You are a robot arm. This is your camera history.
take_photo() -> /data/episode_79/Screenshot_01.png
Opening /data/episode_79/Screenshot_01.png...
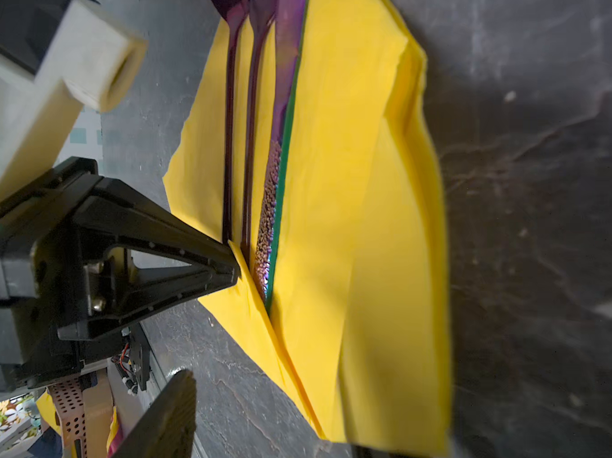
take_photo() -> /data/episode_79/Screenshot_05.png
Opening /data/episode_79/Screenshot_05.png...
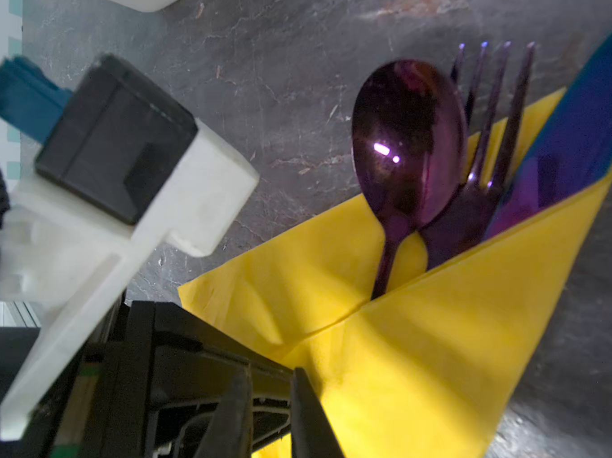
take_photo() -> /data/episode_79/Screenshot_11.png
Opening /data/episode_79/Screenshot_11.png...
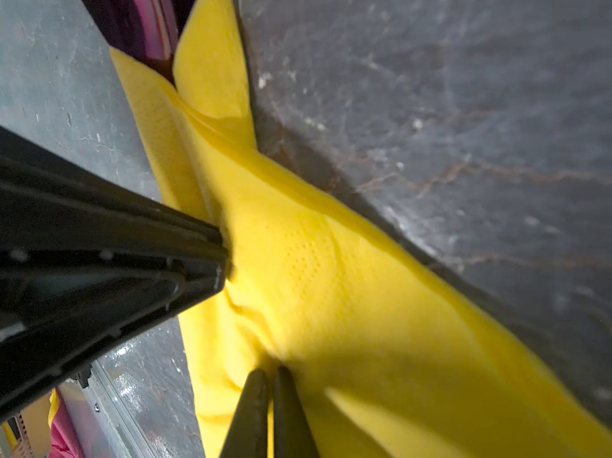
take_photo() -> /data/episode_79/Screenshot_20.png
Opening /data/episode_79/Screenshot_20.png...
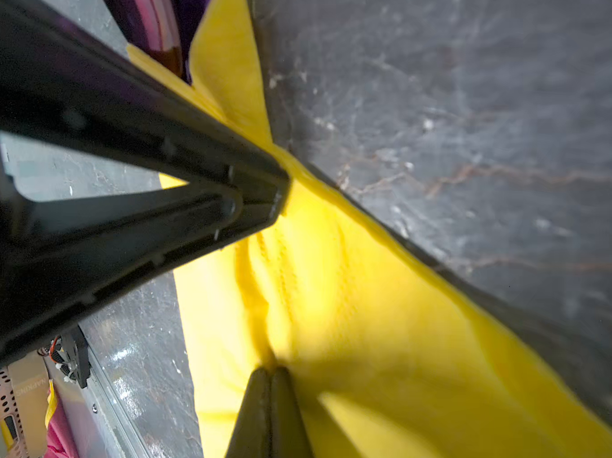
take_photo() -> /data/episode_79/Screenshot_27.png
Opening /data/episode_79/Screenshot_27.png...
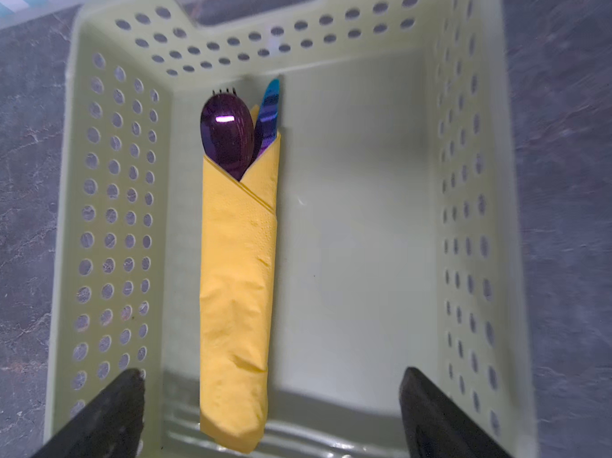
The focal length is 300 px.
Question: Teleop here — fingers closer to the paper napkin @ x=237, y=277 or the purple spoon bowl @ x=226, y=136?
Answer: the paper napkin

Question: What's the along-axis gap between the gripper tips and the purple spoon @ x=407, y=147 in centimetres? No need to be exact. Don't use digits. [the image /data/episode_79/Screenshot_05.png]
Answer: three centimetres

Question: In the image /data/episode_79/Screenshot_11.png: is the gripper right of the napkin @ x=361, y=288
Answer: no

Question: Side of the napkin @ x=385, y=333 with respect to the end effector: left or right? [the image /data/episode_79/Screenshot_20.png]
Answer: right

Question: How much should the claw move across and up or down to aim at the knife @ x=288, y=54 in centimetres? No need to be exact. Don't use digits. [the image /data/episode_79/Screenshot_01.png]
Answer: right by one centimetre / up by nine centimetres

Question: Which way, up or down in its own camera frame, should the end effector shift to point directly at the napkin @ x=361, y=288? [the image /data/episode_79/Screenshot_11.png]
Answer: up

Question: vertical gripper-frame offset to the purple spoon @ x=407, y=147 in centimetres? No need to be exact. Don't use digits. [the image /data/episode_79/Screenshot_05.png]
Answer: up by six centimetres

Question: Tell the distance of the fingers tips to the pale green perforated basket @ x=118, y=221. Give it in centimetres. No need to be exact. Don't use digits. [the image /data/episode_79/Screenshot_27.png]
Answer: fifteen centimetres

